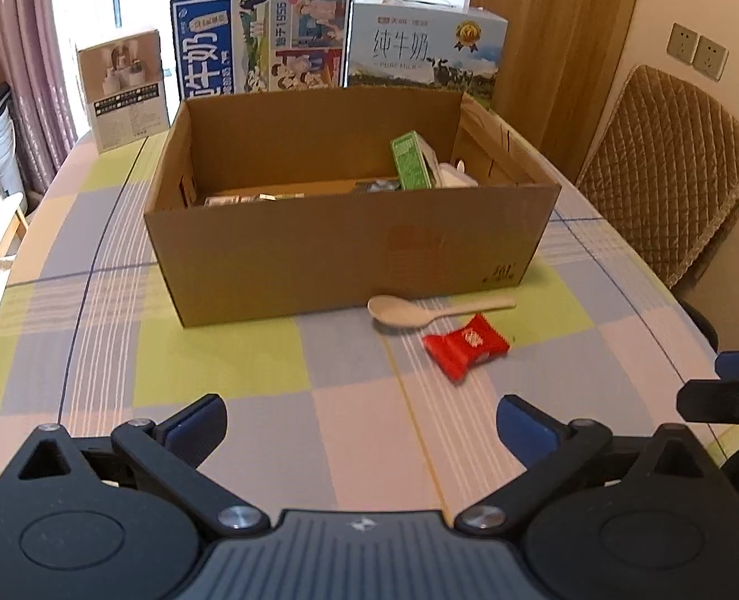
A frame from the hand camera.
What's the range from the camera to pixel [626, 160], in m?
roughly 0.828 meters
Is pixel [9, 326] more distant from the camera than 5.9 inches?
yes
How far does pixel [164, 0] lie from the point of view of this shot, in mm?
roughly 2075 millimeters
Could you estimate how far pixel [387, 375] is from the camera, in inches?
roughly 12.9 inches
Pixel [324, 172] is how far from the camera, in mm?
roughly 489 millimeters
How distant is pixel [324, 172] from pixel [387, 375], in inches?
roughly 11.0 inches
